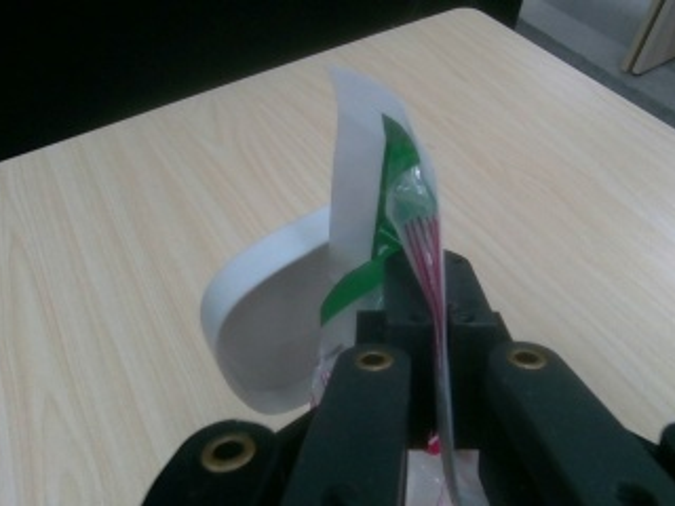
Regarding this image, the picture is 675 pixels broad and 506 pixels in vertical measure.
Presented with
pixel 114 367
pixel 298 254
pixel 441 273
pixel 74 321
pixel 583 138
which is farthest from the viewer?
pixel 583 138

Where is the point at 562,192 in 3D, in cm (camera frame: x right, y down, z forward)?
(18.0, -4.8, 35.1)

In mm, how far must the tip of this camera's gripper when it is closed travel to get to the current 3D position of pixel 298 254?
29

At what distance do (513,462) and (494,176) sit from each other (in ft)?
1.11

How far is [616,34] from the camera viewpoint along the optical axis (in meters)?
1.56

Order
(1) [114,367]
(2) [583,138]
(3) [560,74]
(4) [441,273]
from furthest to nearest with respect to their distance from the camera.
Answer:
(3) [560,74] > (2) [583,138] > (1) [114,367] > (4) [441,273]

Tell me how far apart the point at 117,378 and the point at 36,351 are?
5.9 centimetres

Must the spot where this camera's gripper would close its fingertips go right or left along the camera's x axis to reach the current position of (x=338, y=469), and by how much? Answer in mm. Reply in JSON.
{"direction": "left", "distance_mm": 19}

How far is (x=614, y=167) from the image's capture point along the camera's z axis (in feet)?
1.19

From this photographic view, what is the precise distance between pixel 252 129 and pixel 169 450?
0.886 ft

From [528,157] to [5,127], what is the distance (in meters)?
0.59

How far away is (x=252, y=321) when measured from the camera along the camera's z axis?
0.12 meters

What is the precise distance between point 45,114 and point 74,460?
1.551 ft

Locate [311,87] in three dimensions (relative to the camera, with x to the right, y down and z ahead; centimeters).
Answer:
(-2.5, -16.2, 45.2)

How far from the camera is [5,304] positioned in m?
0.33

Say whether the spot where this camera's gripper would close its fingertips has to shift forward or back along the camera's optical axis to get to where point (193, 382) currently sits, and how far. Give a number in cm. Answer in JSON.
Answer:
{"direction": "forward", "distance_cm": 17.2}

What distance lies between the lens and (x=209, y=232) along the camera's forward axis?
35.1cm

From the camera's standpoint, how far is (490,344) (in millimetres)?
76

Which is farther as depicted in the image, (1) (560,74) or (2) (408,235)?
(1) (560,74)

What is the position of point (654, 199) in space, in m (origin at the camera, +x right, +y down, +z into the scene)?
(0.252, -0.043, 0.341)

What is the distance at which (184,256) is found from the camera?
1.113ft

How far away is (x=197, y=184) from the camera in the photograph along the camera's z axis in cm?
38.1

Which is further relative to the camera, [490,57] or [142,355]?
[490,57]

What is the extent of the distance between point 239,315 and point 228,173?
0.29 m

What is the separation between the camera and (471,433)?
0.07 metres

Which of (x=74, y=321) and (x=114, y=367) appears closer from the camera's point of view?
(x=114, y=367)

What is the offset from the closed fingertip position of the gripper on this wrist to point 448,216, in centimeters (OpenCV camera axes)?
(6.6, -3.5, 23.3)
